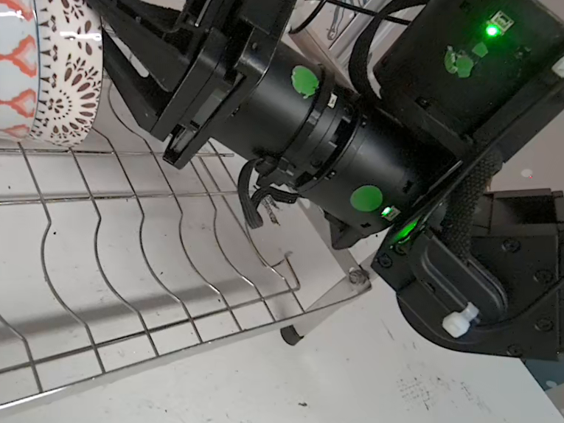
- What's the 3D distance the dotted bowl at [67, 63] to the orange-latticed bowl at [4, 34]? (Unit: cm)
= 3.4
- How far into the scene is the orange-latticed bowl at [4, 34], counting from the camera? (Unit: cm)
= 20.2
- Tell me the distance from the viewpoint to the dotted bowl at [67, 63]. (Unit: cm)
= 23.1
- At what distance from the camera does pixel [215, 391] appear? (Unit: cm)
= 32.9
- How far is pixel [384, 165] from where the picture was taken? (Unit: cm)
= 26.7
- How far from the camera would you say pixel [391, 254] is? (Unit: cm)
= 26.3
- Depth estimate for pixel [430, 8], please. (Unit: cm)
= 24.5
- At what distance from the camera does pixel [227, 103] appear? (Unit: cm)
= 23.1
